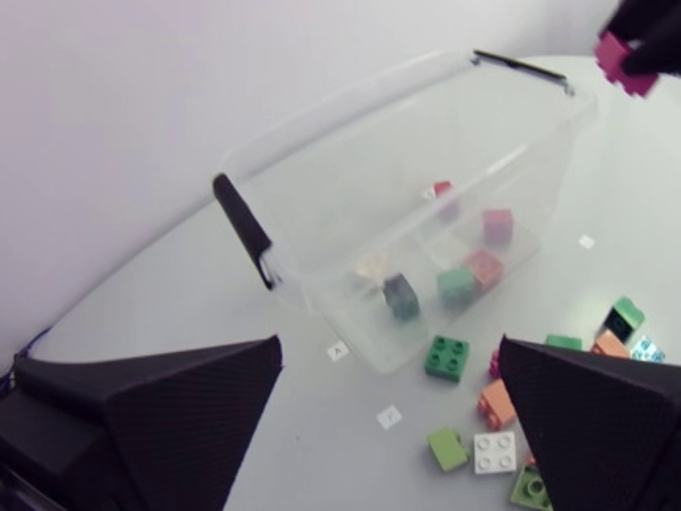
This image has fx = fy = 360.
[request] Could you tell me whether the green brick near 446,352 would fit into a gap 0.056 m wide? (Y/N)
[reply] Y.
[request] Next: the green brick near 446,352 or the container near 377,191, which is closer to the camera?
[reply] The green brick.
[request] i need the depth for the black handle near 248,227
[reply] 0.192 m.
